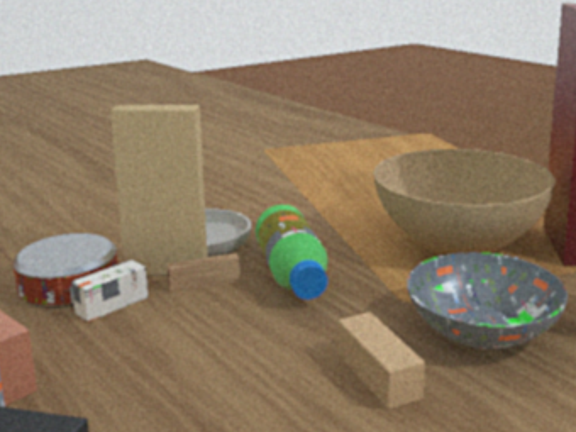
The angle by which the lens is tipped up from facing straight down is 68°.
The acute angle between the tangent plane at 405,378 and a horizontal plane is 89°.
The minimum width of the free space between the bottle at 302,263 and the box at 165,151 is 48 mm.
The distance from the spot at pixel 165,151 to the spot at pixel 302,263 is 157 mm.
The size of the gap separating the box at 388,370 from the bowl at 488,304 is 31 mm.
